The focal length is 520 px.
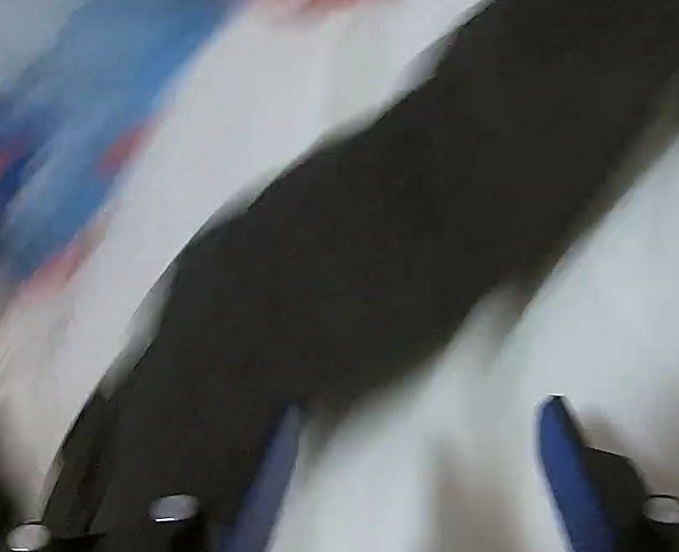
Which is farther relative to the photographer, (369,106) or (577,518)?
(369,106)

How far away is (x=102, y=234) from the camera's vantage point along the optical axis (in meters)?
0.837

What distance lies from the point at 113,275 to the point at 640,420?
71.0 centimetres

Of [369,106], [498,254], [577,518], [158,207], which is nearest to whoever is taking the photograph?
[577,518]

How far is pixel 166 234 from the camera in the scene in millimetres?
571

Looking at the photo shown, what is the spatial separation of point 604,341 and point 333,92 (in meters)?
0.278

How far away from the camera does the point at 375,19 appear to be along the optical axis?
1.186ft

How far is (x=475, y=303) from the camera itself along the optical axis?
0.586 ft

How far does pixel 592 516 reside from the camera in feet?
0.238

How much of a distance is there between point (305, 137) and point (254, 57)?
21.4cm

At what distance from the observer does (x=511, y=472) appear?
14.8cm

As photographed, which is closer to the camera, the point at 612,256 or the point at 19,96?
the point at 612,256

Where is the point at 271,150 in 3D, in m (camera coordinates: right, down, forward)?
(-0.057, -0.102, 0.414)

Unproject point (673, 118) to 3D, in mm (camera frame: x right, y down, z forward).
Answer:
(115, -56, 149)

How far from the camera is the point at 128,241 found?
678 millimetres

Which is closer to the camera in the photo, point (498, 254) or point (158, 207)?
point (498, 254)

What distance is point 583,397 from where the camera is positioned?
0.141 metres

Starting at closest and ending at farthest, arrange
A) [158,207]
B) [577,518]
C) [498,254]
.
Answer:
[577,518], [498,254], [158,207]

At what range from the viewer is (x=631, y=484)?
0.075 metres

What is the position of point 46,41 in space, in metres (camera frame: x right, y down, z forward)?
(-0.523, -0.394, 0.731)

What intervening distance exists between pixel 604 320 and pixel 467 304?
0.163 feet

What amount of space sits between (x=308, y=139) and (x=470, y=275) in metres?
0.221

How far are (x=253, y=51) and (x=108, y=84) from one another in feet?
1.394
